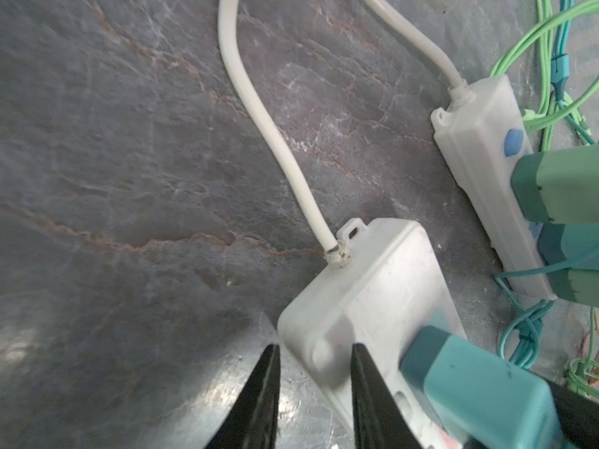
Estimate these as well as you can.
- Distance of the teal plug at (485,388) from camera < 7 cm? Return JSON.
- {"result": false}
- Distance of point (203,89) from camera < 20 cm? Return JSON.
- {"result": true}
- Distance of point (337,222) from camera < 8 cm? Return JSON.
- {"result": false}
- Distance of point (311,220) from camera < 19 cm? Return JSON.
- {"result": true}
- Distance of point (177,107) from camera < 20 cm? Return JSON.
- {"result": true}
- Distance of the strip at (376,280) from camera < 4 cm? Return JSON.
- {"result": false}
